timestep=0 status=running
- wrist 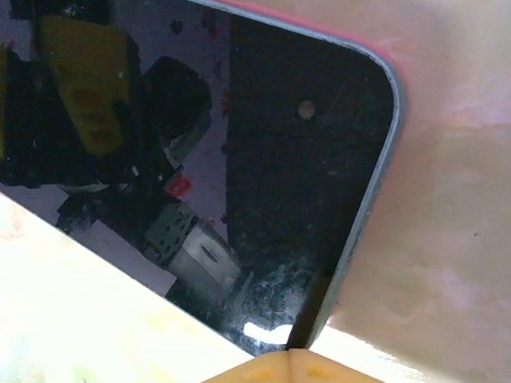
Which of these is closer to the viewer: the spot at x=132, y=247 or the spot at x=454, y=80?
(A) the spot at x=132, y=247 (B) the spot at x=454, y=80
B
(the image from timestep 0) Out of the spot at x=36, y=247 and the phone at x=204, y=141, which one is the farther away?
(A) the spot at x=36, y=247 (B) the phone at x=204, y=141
A
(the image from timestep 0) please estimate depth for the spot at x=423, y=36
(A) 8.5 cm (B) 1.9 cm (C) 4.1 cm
A
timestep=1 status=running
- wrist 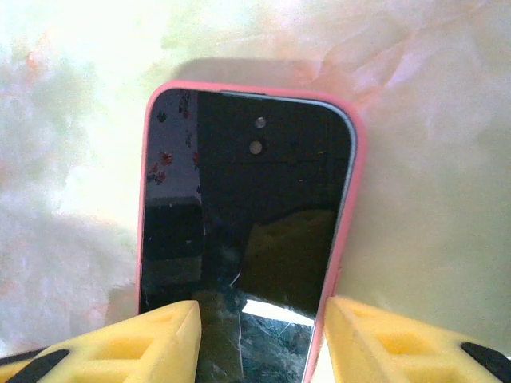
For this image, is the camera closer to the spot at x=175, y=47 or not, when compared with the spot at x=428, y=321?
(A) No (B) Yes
A
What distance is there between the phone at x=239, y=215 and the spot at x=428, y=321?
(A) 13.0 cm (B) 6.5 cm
B
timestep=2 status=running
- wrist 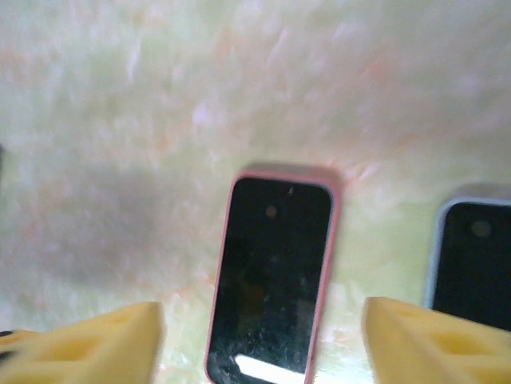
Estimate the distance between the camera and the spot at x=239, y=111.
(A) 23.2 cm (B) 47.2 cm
A
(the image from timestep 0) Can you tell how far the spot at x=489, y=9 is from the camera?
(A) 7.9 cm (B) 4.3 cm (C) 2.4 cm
A
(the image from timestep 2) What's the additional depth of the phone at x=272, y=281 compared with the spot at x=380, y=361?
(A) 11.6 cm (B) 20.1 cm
A
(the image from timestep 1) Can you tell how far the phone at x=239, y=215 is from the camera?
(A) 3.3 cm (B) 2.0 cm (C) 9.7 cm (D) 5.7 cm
C
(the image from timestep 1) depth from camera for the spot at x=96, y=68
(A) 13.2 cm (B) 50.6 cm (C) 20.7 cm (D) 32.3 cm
A
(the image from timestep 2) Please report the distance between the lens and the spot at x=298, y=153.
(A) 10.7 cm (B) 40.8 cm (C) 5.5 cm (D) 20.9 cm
D
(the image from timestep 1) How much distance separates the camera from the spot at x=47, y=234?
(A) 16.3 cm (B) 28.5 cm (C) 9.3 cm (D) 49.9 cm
A
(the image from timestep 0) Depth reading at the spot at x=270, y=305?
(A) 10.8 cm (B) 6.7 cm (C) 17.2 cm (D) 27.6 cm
A
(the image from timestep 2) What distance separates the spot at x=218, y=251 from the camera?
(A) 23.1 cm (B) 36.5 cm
A
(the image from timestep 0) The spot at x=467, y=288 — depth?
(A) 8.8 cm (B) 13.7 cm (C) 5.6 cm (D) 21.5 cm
A
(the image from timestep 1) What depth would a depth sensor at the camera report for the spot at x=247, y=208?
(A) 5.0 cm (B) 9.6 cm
B
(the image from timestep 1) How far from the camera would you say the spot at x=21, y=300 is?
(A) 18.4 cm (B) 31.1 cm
A
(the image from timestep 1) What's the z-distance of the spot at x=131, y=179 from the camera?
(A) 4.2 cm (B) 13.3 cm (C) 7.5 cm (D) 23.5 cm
B
